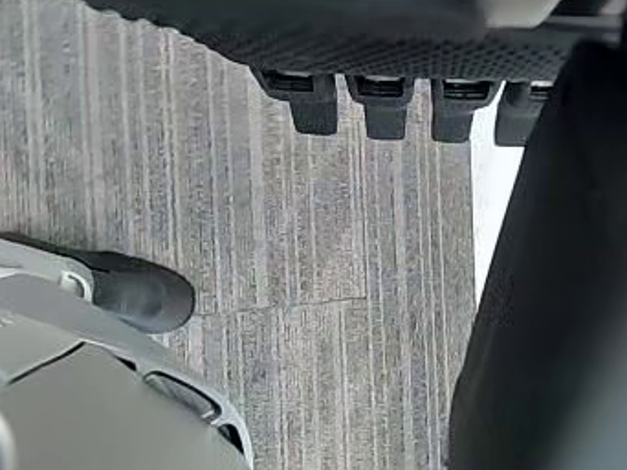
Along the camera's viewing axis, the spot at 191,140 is 611 millimeters out.
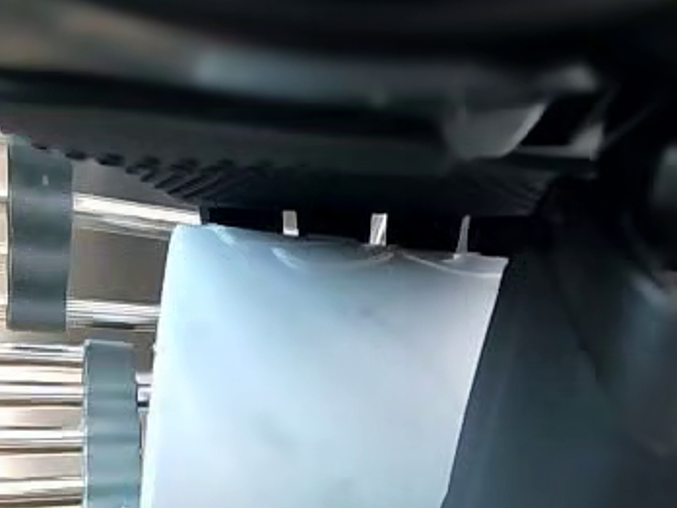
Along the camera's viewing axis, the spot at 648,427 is 46 millimeters out.
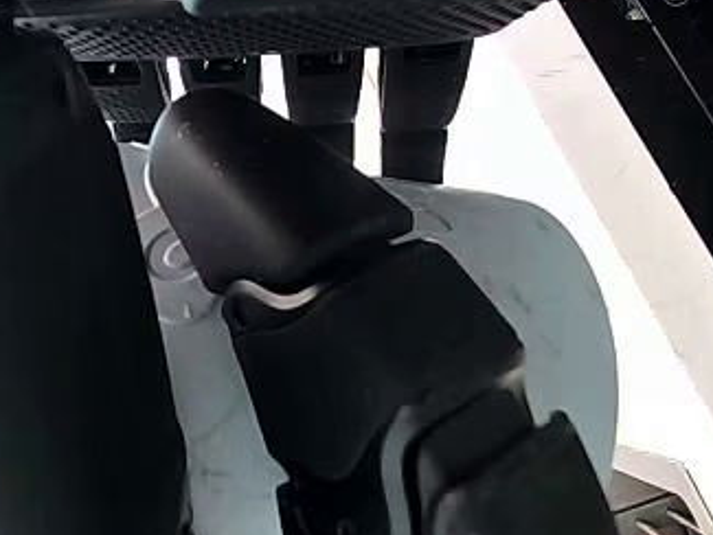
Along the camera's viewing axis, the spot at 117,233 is 60 millimeters out.
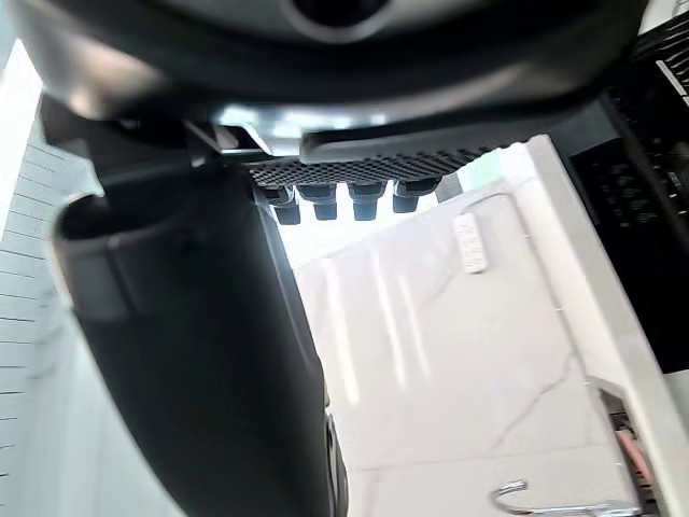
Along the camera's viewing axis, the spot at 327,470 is 80 millimeters out.
